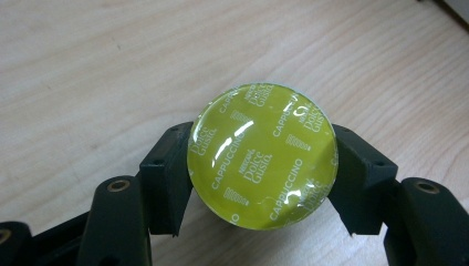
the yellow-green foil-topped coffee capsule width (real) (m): 0.047
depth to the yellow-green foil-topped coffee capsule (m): 0.074
